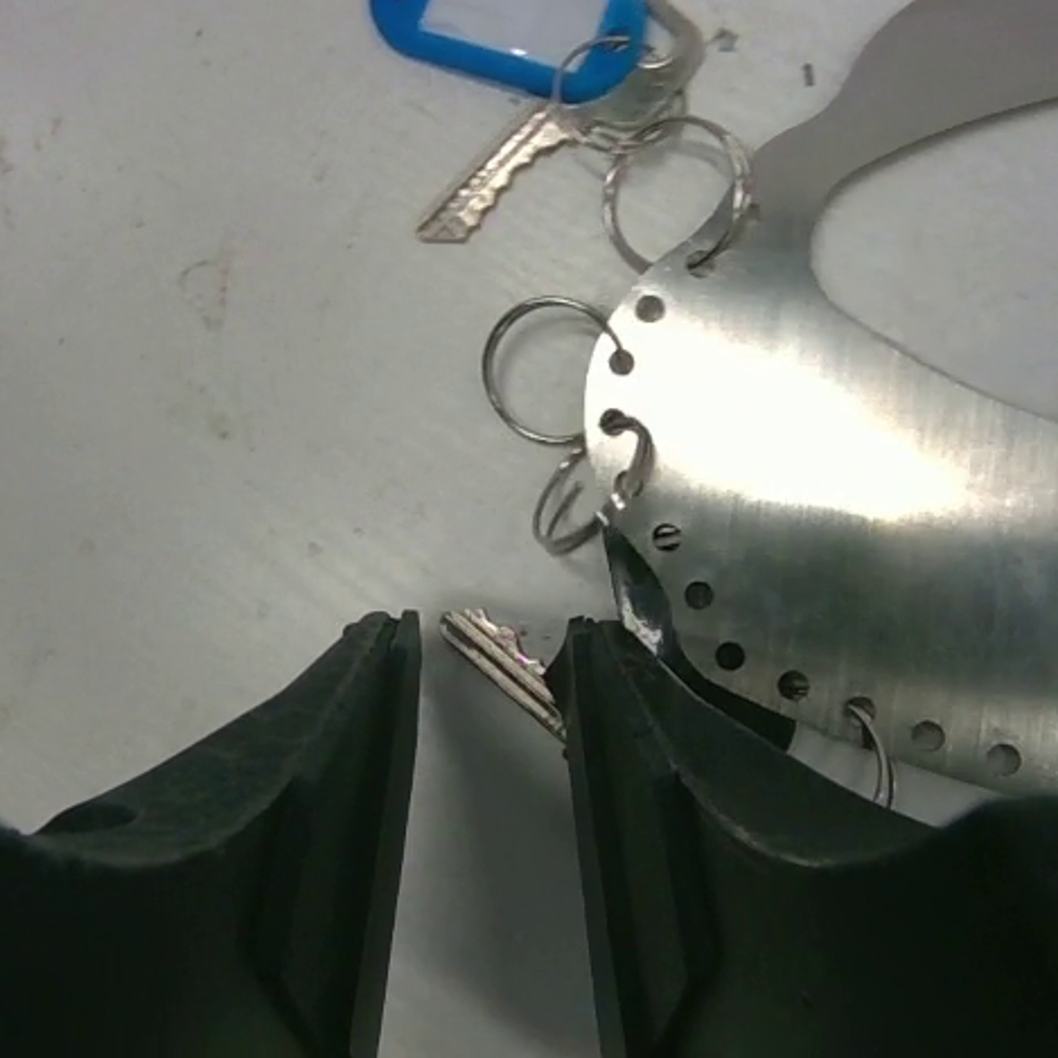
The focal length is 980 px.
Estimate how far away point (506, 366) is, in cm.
15.7
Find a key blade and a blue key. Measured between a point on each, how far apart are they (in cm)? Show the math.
Key blade: pixel (508, 671), depth ~ 15.5 cm
Blue key: pixel (506, 30), depth ~ 15.9 cm
Gap across the image ~ 10.4 cm
Depth gap = 15.9 - 15.5 = 0.4 cm
Distance = sqrt(gap across the image**2 + depth gap**2) = sqrt(10.4**2 + 0.4**2) = 10.4 cm
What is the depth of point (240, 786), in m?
0.08
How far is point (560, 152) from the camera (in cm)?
15.6
